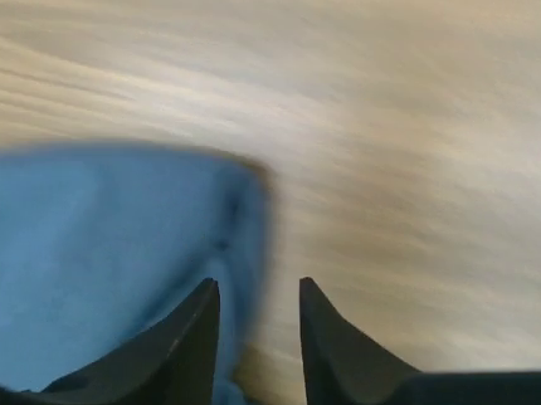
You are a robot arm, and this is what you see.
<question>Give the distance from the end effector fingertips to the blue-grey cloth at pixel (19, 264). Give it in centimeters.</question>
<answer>14.2</answer>
